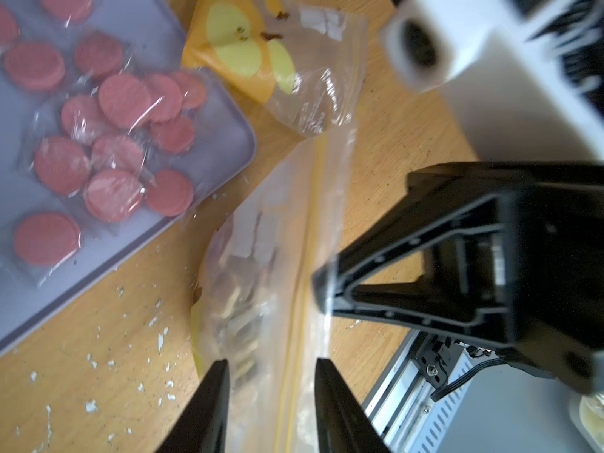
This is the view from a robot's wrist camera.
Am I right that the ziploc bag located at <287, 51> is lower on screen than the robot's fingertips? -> no
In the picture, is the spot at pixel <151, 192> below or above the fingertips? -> above
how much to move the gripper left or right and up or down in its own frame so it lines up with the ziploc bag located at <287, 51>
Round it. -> 1 inch right, then 5 inches up
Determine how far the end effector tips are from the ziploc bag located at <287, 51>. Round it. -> 11 inches
